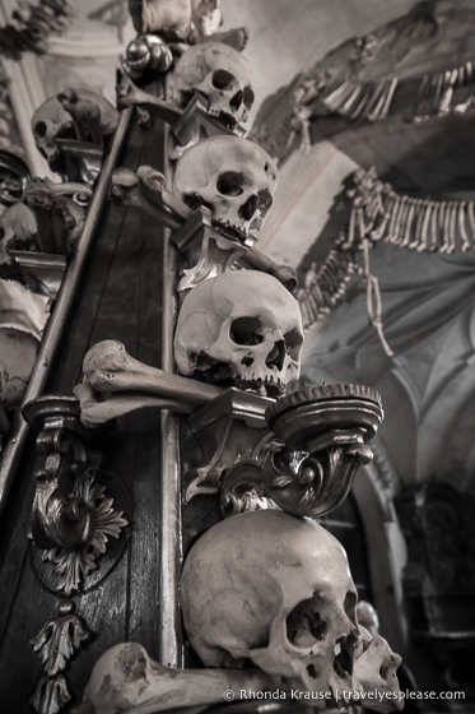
- object width the carved wooden scroll bracket at (307,451): 0.122 metres
- the carved wooden scroll bracket at (307,451) vs the long bone at (178,213) nearer: the carved wooden scroll bracket
